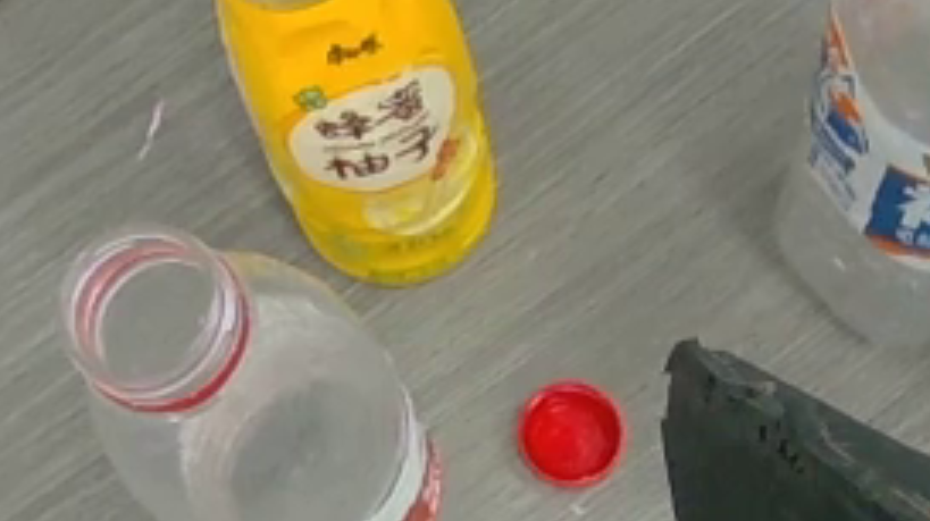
Q: If a spotlight sweeping sideways lit the red cap @ <567, 427> first and then the yellow-orange juice bottle @ <335, 5>, which way was it moving, left or right?
A: Left
Q: Using screen coordinates where y increases downward, is the dy needed to move a cursor from the red cap @ <567, 427> to the yellow-orange juice bottle @ <335, 5> positive or negative?
A: Negative
Q: Would moving the yellow-orange juice bottle @ <335, 5> a bit to the left, as the camera sees it, bring it sideways closer to the red cap @ <567, 427>?
A: No
Q: Treating the picture as a map oriented with north at the top, which is further south: the yellow-orange juice bottle @ <335, 5> or the red cap @ <567, 427>?
A: The red cap
